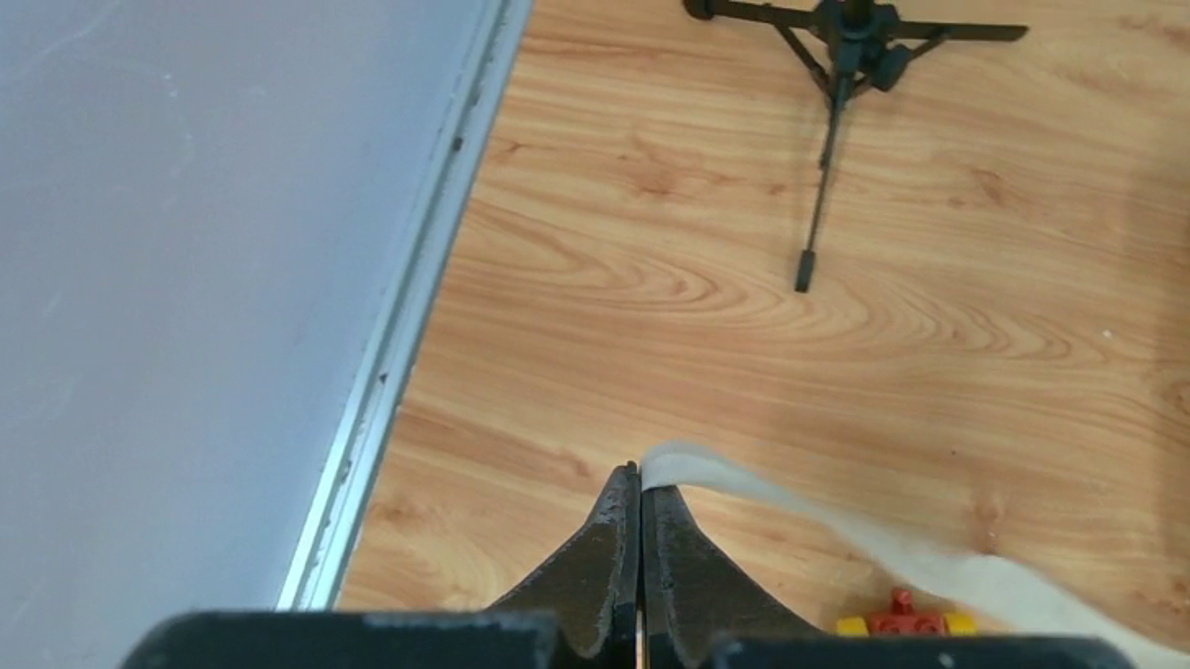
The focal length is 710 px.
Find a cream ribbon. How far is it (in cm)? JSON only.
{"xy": [987, 582], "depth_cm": 34.8}
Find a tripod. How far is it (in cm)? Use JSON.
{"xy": [870, 58], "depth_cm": 33.2}
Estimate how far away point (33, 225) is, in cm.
25.0
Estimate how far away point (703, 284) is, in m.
0.395
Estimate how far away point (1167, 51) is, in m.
0.379
